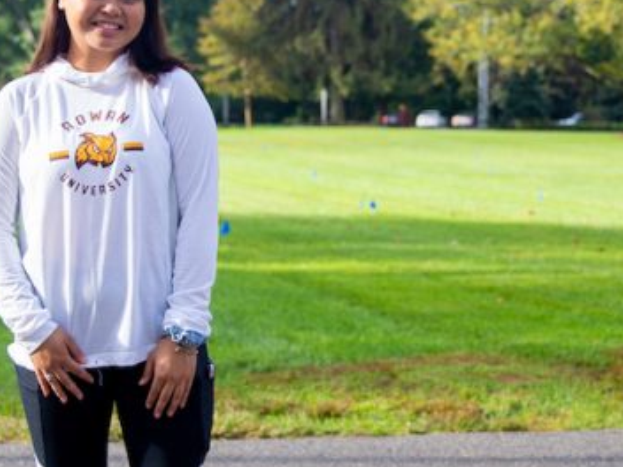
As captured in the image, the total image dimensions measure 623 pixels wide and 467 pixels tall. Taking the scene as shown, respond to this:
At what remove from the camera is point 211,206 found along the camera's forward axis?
295cm

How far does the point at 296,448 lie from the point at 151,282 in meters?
2.71

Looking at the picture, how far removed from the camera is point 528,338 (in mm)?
8328

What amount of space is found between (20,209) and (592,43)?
51.7 meters

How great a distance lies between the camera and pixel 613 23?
145ft

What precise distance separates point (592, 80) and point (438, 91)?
8880 millimetres

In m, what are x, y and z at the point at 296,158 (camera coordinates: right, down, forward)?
(-0.39, -1.94, 32.40)

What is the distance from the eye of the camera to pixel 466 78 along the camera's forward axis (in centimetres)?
7113

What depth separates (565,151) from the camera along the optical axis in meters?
37.0

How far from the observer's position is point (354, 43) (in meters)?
67.4

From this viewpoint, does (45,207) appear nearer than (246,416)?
Yes

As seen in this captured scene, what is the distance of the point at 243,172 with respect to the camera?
26579 mm

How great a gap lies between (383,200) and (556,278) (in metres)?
8.56

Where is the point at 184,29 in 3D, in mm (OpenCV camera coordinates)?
(-7111, -11485, 70309)

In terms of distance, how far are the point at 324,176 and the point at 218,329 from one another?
55.8ft

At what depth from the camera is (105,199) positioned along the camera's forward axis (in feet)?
9.27

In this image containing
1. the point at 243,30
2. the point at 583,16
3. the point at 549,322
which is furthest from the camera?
the point at 243,30

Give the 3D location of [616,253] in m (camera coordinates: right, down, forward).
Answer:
(3.17, 0.21, 12.99)

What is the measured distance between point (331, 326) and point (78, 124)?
19.9 ft

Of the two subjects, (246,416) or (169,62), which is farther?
(246,416)

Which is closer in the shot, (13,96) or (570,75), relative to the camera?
(13,96)

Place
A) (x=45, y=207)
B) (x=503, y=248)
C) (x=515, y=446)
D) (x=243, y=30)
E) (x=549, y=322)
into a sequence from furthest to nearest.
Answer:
(x=243, y=30), (x=503, y=248), (x=549, y=322), (x=515, y=446), (x=45, y=207)

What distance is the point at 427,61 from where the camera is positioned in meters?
70.9
